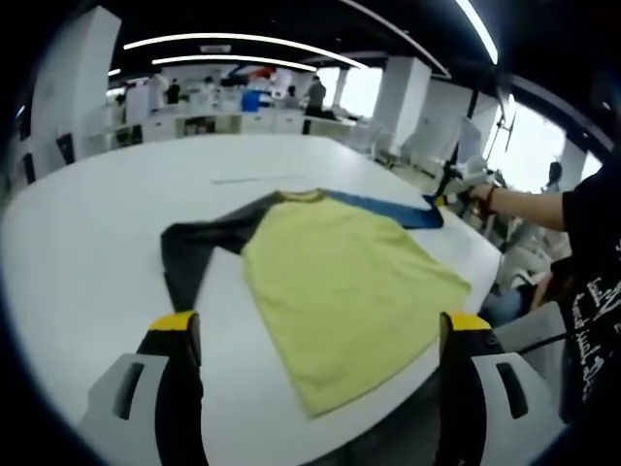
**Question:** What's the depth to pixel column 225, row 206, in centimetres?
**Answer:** 41 cm

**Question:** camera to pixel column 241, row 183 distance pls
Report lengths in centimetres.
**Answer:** 51 cm

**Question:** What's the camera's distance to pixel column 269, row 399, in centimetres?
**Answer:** 15 cm

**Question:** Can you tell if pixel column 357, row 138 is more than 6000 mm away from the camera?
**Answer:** No

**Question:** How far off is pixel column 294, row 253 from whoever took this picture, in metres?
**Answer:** 0.33 m

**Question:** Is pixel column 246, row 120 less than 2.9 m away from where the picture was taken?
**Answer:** Yes

